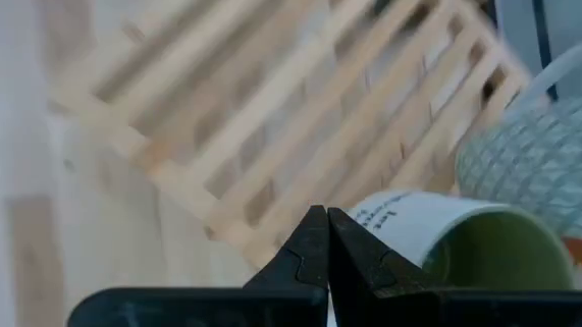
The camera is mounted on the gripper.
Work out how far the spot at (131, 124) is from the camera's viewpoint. 18.2 centimetres
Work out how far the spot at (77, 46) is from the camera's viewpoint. 33.6 centimetres
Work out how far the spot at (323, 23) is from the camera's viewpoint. 21.3 centimetres
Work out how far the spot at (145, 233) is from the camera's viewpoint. 31.3 centimetres
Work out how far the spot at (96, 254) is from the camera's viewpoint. 29.5 centimetres
